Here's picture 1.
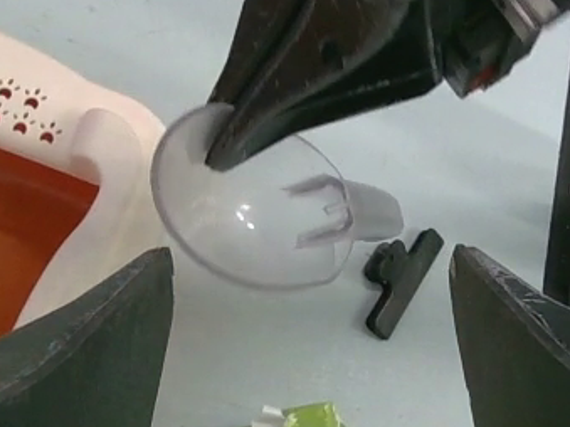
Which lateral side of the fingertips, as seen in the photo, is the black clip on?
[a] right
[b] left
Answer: [a] right
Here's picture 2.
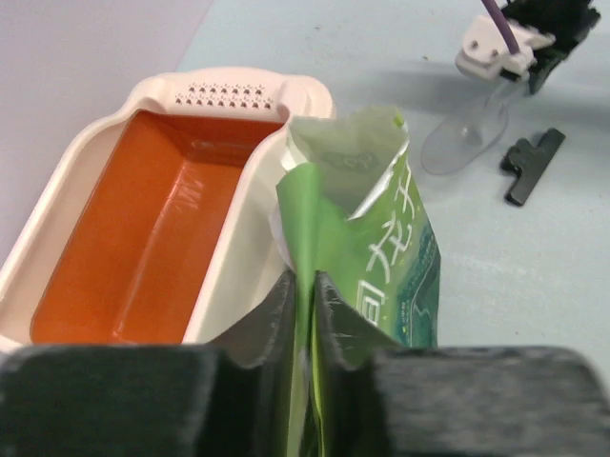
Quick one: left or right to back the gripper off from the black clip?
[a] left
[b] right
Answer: [a] left
